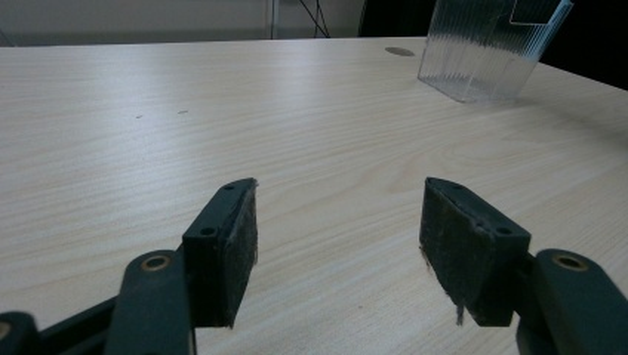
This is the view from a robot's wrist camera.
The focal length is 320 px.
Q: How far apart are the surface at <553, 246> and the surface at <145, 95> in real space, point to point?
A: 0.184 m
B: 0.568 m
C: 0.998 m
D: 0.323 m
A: D
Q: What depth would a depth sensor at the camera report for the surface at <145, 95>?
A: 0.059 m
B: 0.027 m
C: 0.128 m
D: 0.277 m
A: D
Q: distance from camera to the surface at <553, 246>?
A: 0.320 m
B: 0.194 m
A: B
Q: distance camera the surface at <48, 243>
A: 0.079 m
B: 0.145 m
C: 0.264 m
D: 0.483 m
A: B
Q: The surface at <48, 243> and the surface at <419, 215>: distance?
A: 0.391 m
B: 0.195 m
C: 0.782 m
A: B
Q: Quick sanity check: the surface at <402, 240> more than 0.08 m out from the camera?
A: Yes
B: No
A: A
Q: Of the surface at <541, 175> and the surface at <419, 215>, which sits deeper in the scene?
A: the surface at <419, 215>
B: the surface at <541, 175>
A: B
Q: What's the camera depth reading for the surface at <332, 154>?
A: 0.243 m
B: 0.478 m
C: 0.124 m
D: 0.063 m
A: A
